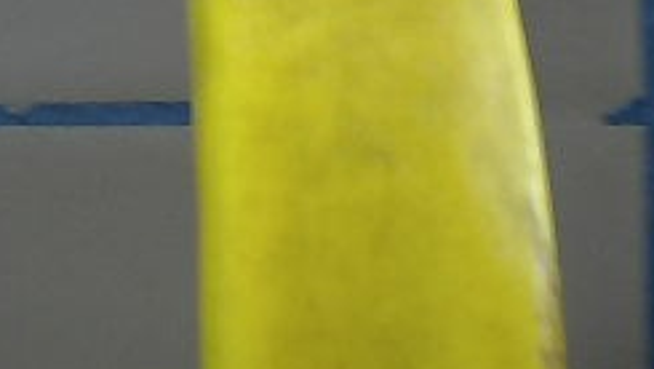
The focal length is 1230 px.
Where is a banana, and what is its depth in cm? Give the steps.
Position in the image: (383, 327)
Endpoints: (198, 165), (539, 145)
Size in the image = √((539 − 198)² + (165 − 145)²) = 342 px
True size ≈ 3.3 cm
Distance = focal length × true size ÷ size in the image = 1230 × 3.3 ÷ 342 = 11.9 cm
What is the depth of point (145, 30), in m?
0.51
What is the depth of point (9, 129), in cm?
52.9
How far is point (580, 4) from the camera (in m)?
0.43
